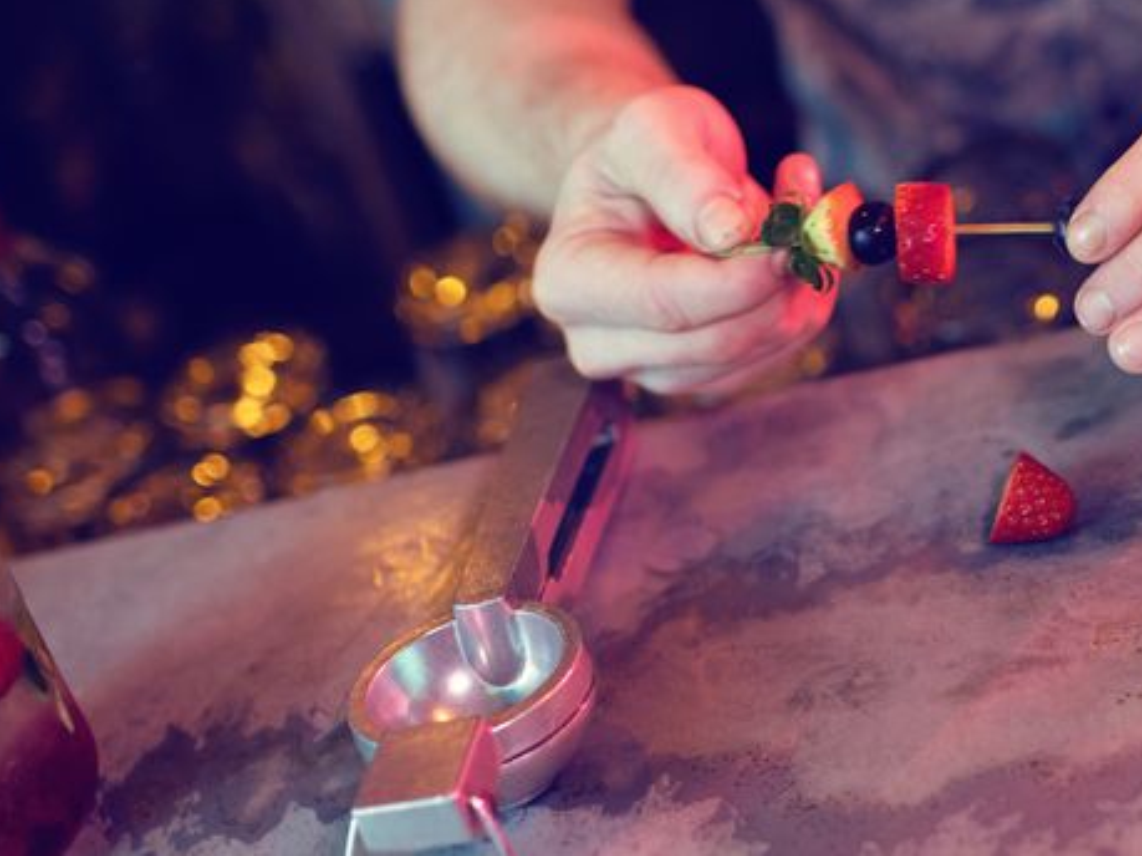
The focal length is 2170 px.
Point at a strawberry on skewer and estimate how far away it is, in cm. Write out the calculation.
Location: (879, 235)
Endpoints: (727, 252), (1061, 227)
Span in pixels = sqrt((1061 - 727)^2 + (252 - 227)^2) = 335 px
True span: about 10.1 cm
Depth = focal length * true span / span in pixels = 2170 * 10.1 / 335 = 65.4 cm
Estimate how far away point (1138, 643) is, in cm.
60.5
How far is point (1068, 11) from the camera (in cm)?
88.4
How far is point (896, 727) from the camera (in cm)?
60.0
